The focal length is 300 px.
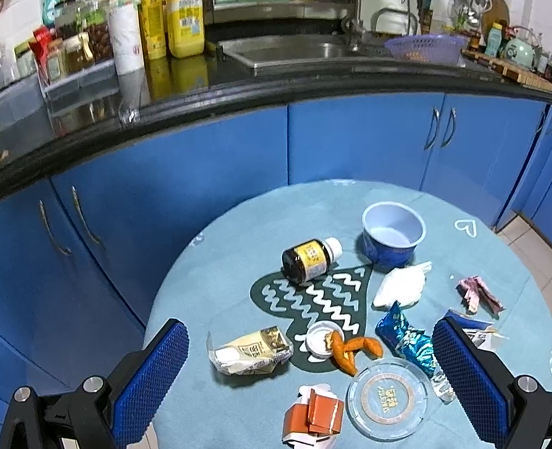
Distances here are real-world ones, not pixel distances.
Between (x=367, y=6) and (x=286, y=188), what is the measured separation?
74.7 centimetres

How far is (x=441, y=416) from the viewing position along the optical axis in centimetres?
22.1

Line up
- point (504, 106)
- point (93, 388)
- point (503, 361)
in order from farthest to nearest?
point (504, 106) → point (503, 361) → point (93, 388)

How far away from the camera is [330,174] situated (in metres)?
0.551

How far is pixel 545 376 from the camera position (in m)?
0.217

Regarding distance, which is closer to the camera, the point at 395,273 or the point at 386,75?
the point at 395,273

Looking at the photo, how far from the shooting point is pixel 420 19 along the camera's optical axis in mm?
843

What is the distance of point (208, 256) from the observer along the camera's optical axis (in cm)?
40.5

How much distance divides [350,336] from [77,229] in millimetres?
429

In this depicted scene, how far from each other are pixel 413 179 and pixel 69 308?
822 mm

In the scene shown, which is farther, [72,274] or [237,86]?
[72,274]

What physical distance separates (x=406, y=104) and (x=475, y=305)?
0.395m

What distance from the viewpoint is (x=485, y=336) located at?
0.257m

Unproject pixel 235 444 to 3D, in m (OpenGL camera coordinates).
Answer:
(-0.045, -0.207, -0.224)

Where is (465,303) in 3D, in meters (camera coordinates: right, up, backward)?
(0.244, -0.101, -0.318)

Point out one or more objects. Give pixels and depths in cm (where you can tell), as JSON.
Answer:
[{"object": "brown bottle", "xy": [309, 260], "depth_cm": 33.8}, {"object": "blue cup", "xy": [393, 233], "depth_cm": 40.4}, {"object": "sink", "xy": [301, 48], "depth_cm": 78.5}, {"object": "clear round lid", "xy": [386, 400]}, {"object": "blue foil wrapper", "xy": [405, 342], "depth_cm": 27.1}, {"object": "teal cloth", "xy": [225, 418], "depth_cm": 24.4}]

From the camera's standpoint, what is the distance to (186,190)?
0.446m

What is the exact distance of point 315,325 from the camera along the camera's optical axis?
12.10 inches
